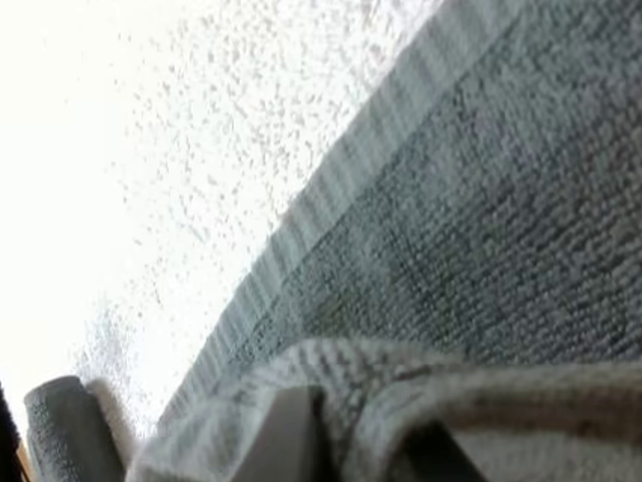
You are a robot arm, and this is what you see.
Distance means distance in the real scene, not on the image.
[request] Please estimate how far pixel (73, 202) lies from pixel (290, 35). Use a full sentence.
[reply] In the real scene, pixel (73, 202) and pixel (290, 35) are separated by 7.8 in, point to point.
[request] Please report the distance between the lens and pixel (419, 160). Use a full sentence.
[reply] The estimated depth of pixel (419, 160) from the camera is 7.8 in.
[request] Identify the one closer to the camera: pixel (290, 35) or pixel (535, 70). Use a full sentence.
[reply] Of pixel (290, 35) and pixel (535, 70), the one in front from the camera's view is pixel (535, 70).
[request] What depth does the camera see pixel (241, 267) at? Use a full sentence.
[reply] Pixel (241, 267) has a depth from the camera of 11.1 in.
